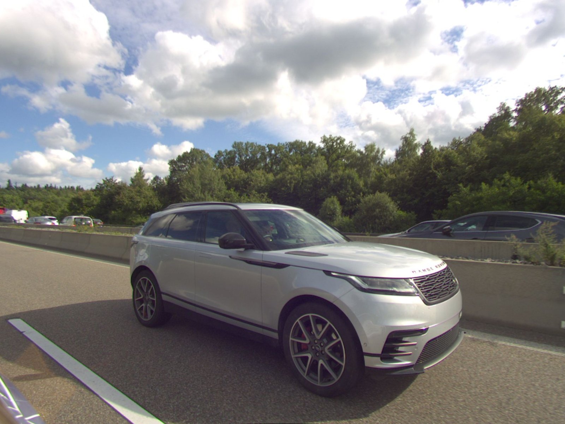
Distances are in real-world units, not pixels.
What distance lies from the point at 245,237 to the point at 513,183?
3120 cm

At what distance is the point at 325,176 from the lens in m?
57.1

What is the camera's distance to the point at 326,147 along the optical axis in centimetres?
7986

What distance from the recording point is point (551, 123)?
35.5 meters

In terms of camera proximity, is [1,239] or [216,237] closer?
[216,237]

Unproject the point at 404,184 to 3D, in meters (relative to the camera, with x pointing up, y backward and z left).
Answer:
(3.40, -45.61, -15.76)

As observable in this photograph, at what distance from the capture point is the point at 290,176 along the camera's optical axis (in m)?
63.4

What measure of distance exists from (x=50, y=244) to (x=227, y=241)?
1723cm

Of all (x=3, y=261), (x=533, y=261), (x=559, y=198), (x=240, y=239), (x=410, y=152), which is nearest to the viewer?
(x=240, y=239)

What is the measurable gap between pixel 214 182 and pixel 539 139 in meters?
45.5

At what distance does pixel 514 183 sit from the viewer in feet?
118

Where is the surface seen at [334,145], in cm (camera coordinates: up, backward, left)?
(1458, -7943, -1177)

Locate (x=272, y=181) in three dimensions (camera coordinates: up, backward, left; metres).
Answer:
(5.51, -64.72, 1.87)

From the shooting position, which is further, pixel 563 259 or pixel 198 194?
pixel 198 194

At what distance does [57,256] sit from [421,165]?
140 feet

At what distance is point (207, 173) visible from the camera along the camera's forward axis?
61.6m

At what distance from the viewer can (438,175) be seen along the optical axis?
143ft

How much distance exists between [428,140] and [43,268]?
149ft

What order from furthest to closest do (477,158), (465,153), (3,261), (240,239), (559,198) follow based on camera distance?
1. (465,153)
2. (477,158)
3. (559,198)
4. (3,261)
5. (240,239)

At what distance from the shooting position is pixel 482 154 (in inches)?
1552

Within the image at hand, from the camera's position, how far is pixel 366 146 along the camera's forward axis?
191 ft

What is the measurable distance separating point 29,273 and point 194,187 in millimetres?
51991

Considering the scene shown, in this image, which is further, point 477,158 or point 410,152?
point 410,152
